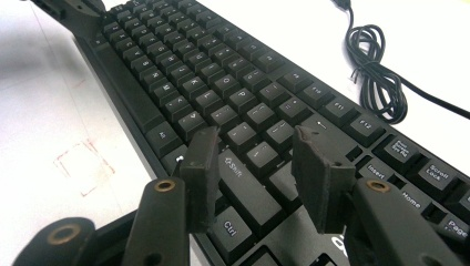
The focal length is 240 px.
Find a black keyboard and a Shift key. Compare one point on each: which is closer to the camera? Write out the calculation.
Black keyboard: pixel (191, 75), depth ≈ 18.4 cm
Shift key: pixel (259, 210), depth ≈ 11.8 cm
Depths: 11.8 < 18.4
Answer: Shift key
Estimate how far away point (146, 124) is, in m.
0.16
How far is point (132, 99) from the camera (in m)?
0.17
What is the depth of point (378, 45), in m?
0.21
